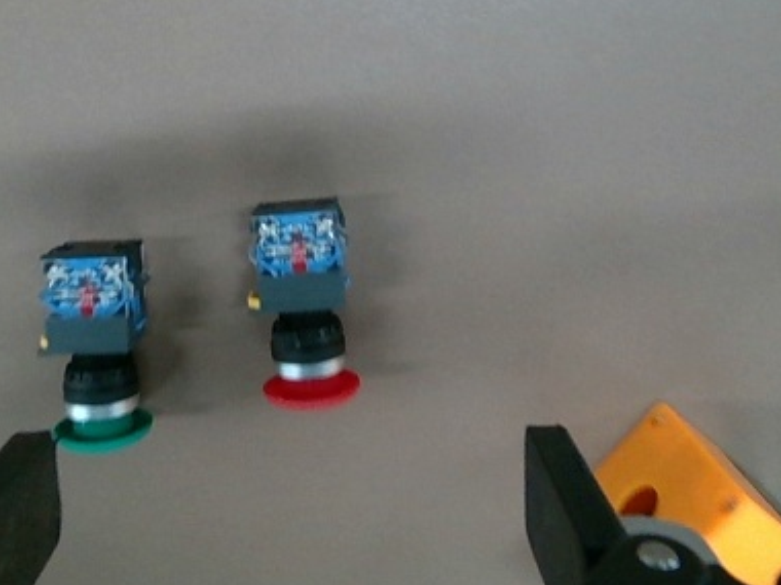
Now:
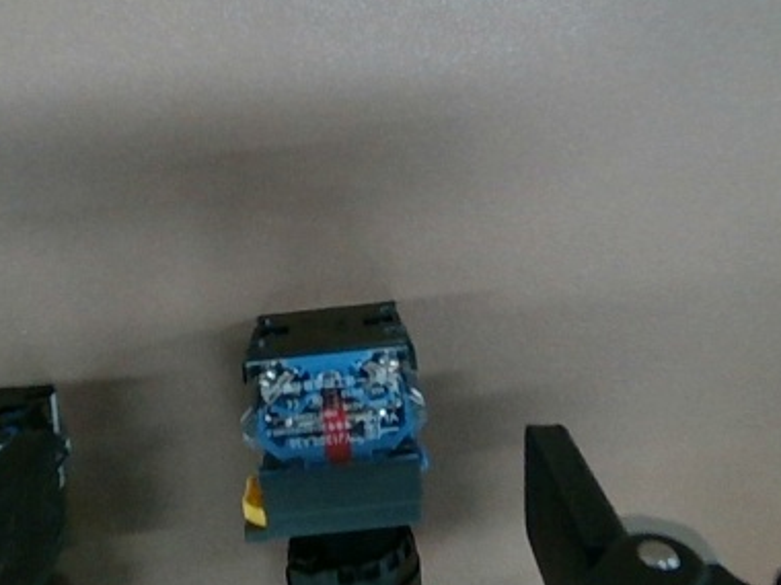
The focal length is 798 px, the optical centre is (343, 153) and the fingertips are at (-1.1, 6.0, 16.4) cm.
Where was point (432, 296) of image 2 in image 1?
[360, 194]
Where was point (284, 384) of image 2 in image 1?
[271, 230]
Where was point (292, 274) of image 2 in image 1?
[280, 182]
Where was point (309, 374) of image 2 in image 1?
[284, 224]
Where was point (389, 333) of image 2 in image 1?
[330, 206]
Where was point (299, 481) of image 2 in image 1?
[278, 283]
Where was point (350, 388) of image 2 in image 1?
[306, 232]
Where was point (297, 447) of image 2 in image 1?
[277, 264]
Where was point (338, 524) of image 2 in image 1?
[298, 307]
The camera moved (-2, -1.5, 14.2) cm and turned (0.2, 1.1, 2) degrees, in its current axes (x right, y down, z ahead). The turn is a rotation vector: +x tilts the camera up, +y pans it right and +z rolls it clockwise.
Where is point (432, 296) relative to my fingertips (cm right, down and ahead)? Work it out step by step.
Match in image 1: (360, 194)
Lens distortion: small
Corrected for the turn = (360, 194) rotated by (-0.2, -1.1, -2) degrees = (346, 196)
Shift in y = 196 - 296 = -100 px
Pixels from centre = 196 - 153 = 43 px
Depth = (focal length * move down - pixels from centre * move ahead) / shift = (798 * (-1.5) - 43 * 14.2) / (-100) = (-1197 - 610.6) / (-100) = -1807.6 / (-100) = 18.1 cm
Right of the camera = (x - centre x) * depth / focal length = (432 - 343) * 18.1 / 798 = 2.0 cm
Down from the camera = (y - centre y) * depth / focal length = (296 - 153) * 18.1 / 798 = 3.2 cm
Offset = (right, down, depth) - fingertips = (2.0, 3.2, 18.1) - (-1.1, 6.0, 16.4) = (3.1, -2.8, 1.7) cm
Between the fingers? no
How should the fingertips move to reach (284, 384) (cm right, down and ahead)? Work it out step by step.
Match in image 1: (271, 230)
Lens distortion: small
Corrected for the turn = (271, 230) rotated by (-0.2, -1.1, -2) degrees = (258, 236)
Shift in y = 236 - 384 = -148 px
Pixels from centre = 236 - 153 = 83 px
Depth = (focal length * move down - pixels from centre * move ahead) / shift = (798 * (-1.5) - 83 * 14.2) / (-148) = (-1197 - 1178.6) / (-148) = -2375.6 / (-148) = 16.1 cm
Right of the camera = (x - centre x) * depth / focal length = (284 - 343) * 16.1 / 798 = -1.2 cm
Down from the camera = (y - centre y) * depth / focal length = (384 - 153) * 16.1 / 798 = 4.7 cm
Offset = (right, down, depth) - fingertips = (-1.2, 4.7, 16.1) - (-1.1, 6.0, 16.4) = (-0.1, -1.3, -0.3) cm
Between the fingers? maybe
